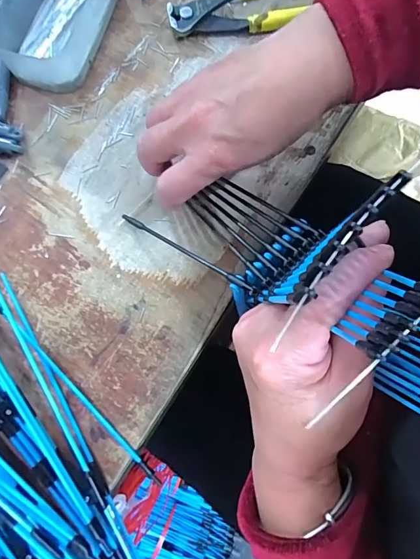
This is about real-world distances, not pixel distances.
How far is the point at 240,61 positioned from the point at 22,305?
0.21m

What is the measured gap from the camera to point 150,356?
271mm

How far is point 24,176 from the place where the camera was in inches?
12.10

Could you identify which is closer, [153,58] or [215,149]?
[215,149]

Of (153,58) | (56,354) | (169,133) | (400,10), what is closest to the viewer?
(400,10)

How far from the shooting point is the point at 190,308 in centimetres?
27.7

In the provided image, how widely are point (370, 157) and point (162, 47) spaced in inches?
17.17

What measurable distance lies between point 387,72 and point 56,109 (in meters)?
0.24

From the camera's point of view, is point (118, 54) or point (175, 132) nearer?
point (175, 132)

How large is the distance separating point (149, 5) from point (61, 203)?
18.8 centimetres

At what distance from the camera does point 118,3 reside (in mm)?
339

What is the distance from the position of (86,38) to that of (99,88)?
1.50 inches

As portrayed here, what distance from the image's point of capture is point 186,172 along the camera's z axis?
0.780ft

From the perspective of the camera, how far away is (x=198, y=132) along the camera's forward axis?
22.7cm

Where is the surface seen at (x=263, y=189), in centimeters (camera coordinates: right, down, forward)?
(3.9, -6.6, 29.4)

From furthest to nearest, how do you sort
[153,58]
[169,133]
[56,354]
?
1. [153,58]
2. [56,354]
3. [169,133]

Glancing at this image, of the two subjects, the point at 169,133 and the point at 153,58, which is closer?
the point at 169,133

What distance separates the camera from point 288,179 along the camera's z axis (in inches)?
11.51

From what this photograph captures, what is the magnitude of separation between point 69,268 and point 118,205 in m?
0.06

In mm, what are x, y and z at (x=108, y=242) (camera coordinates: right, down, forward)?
(-72, -27, 292)

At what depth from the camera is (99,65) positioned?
32.6 cm

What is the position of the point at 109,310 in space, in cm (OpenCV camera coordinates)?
(-6.8, 2.0, 28.0)

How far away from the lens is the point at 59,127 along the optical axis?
0.31 meters
